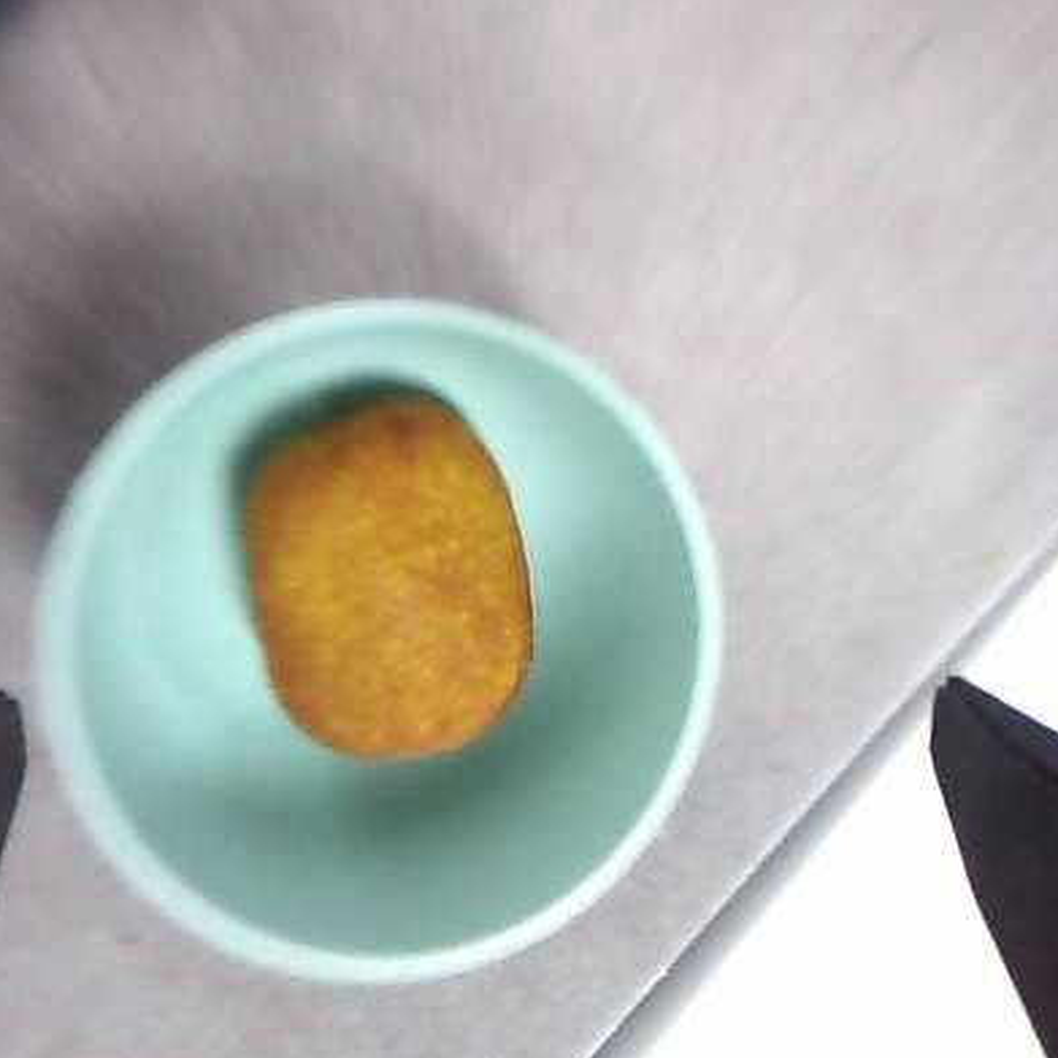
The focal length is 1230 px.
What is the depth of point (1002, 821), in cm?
10.6
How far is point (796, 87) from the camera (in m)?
0.284
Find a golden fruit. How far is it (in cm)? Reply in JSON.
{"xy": [391, 577], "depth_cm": 23.1}
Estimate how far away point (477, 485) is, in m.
0.240
